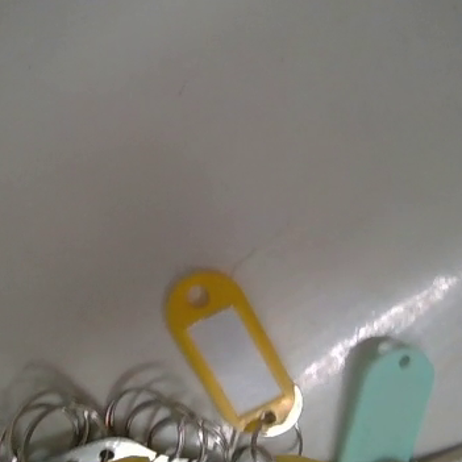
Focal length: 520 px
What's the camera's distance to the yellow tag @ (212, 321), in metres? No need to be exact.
0.14
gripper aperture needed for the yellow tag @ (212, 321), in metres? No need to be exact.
0.02
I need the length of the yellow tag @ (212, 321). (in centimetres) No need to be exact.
5
